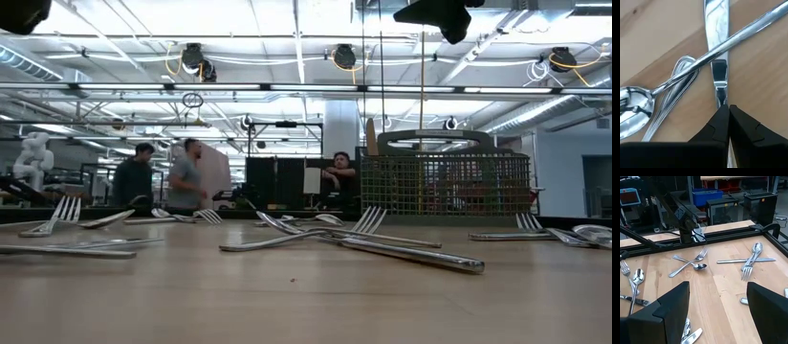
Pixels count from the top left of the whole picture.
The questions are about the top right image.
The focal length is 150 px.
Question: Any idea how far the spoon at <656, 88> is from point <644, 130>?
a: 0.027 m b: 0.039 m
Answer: b: 0.039 m

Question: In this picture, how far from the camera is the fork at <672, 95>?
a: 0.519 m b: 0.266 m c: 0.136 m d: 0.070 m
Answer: c: 0.136 m

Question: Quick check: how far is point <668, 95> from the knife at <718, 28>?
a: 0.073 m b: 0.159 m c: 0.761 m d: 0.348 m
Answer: a: 0.073 m

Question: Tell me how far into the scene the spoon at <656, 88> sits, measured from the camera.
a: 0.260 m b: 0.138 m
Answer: b: 0.138 m

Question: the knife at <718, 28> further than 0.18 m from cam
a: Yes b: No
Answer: b: No

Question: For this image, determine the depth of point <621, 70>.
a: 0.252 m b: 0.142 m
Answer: b: 0.142 m

